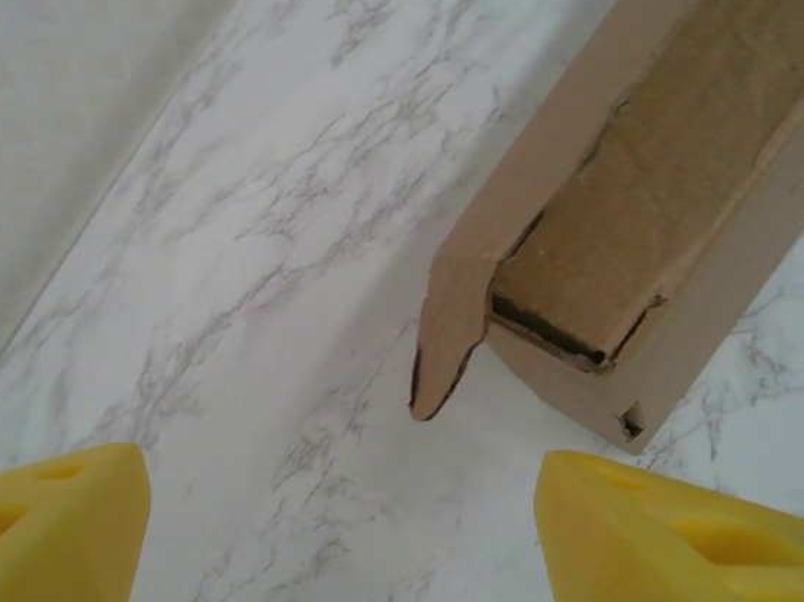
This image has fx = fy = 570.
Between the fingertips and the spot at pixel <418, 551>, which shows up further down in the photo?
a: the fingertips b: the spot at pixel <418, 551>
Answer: b
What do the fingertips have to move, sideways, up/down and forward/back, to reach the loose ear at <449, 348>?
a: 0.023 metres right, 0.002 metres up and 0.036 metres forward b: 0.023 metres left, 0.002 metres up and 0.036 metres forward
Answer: a
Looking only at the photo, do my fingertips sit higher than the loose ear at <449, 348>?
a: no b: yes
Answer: a
